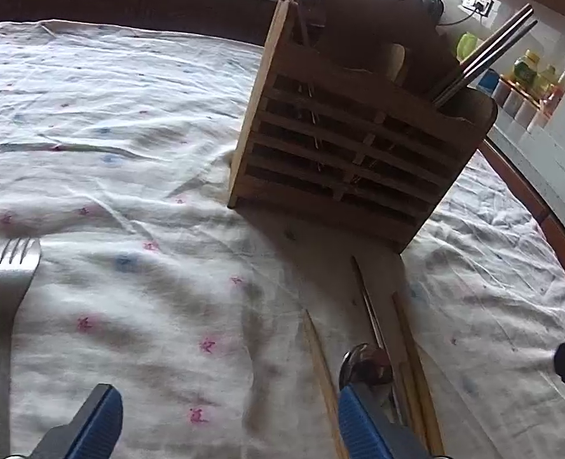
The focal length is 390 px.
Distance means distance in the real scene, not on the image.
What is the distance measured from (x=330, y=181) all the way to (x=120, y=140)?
158 millimetres

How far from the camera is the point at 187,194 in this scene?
0.253 meters

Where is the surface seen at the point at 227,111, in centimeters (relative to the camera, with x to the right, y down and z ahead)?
(-5.1, -11.6, 36.8)

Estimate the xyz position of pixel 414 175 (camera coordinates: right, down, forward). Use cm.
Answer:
(9.0, -3.9, 25.6)

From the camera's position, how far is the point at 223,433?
0.479ft

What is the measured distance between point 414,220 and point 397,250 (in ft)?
0.092

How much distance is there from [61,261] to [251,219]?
0.410ft

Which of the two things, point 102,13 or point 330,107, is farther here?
point 102,13

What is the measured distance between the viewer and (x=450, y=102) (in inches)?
10.14

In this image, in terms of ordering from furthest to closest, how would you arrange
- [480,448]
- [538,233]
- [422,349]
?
[538,233], [422,349], [480,448]

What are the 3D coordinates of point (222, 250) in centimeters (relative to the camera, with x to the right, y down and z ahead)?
(-3.5, 1.2, 22.7)

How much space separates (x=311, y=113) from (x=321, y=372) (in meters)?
0.144

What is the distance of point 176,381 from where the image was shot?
0.156 meters

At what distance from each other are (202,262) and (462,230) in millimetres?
280

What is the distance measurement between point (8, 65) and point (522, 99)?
3.967 ft

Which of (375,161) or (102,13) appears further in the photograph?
(102,13)

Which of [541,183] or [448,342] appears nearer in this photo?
[448,342]

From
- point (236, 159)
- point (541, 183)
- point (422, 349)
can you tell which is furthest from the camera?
point (541, 183)

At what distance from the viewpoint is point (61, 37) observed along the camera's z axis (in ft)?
1.337

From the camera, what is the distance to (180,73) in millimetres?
411

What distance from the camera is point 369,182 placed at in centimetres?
26.0

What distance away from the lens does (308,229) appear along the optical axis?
0.273 m

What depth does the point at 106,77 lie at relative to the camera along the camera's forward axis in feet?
1.165
